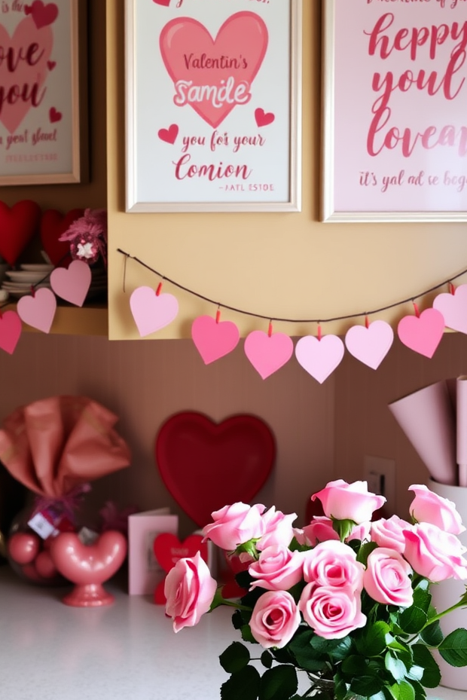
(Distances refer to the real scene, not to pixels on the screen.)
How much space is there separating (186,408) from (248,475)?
178 millimetres

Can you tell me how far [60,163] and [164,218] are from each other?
34 cm

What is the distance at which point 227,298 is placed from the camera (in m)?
1.47

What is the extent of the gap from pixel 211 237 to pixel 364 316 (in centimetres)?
24

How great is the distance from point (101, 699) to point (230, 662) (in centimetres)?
42

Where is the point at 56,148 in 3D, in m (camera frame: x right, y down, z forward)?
(-0.29, -0.33, 1.73)

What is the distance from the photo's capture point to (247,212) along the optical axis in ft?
4.76

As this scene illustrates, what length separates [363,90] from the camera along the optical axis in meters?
1.45

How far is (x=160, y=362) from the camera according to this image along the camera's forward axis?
2002 millimetres

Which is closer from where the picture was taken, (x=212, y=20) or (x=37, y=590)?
(x=212, y=20)

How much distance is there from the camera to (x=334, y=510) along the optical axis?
3.57 ft

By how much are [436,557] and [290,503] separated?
2.87 ft

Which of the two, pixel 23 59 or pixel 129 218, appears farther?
pixel 23 59

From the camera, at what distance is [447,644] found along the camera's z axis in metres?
1.09

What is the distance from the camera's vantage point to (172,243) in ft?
4.81

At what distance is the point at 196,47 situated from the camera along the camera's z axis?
145 cm

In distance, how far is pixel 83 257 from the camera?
5.05 feet

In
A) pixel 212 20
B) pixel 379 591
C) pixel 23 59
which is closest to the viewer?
pixel 379 591

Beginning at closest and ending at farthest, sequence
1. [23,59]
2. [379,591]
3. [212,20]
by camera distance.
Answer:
1. [379,591]
2. [212,20]
3. [23,59]

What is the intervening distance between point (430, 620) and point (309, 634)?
0.13m

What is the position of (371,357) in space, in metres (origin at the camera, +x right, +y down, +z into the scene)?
(0.19, 0.01, 1.46)

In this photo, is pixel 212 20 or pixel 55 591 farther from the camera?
pixel 55 591

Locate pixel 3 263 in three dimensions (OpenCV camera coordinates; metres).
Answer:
(-0.39, -0.15, 1.81)
